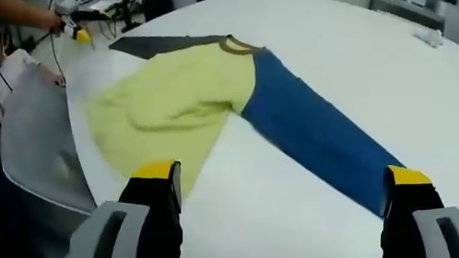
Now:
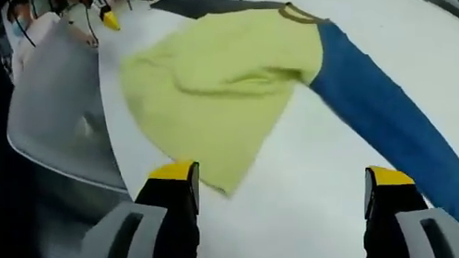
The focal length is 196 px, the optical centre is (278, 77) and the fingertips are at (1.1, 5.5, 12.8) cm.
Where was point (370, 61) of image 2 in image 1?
[302, 83]
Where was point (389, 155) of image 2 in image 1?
[317, 169]
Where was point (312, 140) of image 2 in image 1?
[244, 162]
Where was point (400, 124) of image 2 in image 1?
[331, 140]
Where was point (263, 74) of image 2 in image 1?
[198, 108]
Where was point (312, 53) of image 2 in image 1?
[246, 83]
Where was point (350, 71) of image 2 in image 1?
[280, 96]
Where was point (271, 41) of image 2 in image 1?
[210, 76]
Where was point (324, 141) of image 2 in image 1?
[255, 162]
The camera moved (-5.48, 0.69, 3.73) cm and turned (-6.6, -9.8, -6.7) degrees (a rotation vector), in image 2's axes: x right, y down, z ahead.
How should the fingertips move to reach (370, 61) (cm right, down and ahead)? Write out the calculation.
Same point in image 1: (302, 83)
Lens distortion: too large to triangulate
Depth by eye ≈ 32.4 cm
Right of the camera ≈ 16.6 cm
Down from the camera ≈ -2.9 cm
From the fingertips = (right, down, depth) − fingertips = (16.6, -2.9, 32.4) − (1.1, 5.5, 12.8) = (15.5, -8.4, 19.6) cm
Between the fingers? no
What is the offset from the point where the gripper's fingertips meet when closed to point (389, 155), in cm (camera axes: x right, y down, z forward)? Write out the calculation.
Same point in image 1: (317, 169)
Lens distortion: too large to triangulate
Depth by eye ≈ 19.4 cm
Right of the camera ≈ 13.3 cm
Down from the camera ≈ 9.3 cm
From the fingertips = (right, down, depth) − fingertips = (13.3, 9.3, 19.4) − (1.1, 5.5, 12.8) = (12.2, 3.8, 6.6) cm
Between the fingers? no
